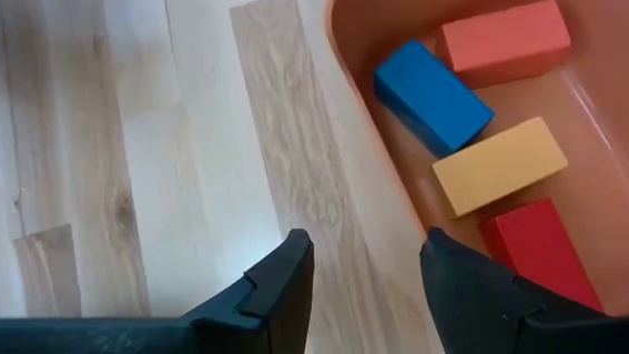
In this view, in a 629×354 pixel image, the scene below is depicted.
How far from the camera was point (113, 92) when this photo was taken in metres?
0.250

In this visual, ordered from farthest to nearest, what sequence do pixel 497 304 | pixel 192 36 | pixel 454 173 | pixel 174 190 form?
1. pixel 192 36
2. pixel 174 190
3. pixel 454 173
4. pixel 497 304

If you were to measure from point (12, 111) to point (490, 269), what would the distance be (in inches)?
12.38

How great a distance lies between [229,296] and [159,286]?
178 mm

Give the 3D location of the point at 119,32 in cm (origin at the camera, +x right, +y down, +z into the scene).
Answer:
(-13.6, -10.1, 25.9)

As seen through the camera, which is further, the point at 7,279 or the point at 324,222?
the point at 7,279

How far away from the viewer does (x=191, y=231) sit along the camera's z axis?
0.223 metres

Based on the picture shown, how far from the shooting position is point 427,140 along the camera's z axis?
196 millimetres

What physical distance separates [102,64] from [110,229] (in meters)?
0.114

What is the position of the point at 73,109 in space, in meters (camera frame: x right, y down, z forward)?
(-0.163, -0.046, 0.252)

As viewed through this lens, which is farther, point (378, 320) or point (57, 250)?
point (57, 250)

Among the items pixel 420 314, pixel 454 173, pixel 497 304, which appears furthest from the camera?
pixel 420 314

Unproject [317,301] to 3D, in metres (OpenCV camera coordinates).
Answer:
(0.002, 0.071, 0.203)

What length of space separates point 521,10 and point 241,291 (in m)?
0.202

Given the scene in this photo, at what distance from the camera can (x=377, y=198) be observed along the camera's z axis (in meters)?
0.210

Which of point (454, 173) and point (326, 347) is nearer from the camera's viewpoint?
point (454, 173)

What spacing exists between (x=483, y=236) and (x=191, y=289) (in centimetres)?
17.0

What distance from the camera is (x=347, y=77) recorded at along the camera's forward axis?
0.545 ft

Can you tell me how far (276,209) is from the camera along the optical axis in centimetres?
21.7

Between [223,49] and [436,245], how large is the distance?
0.678 feet

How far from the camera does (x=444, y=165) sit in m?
0.174

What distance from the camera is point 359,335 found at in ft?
0.644

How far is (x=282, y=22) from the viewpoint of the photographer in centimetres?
24.2
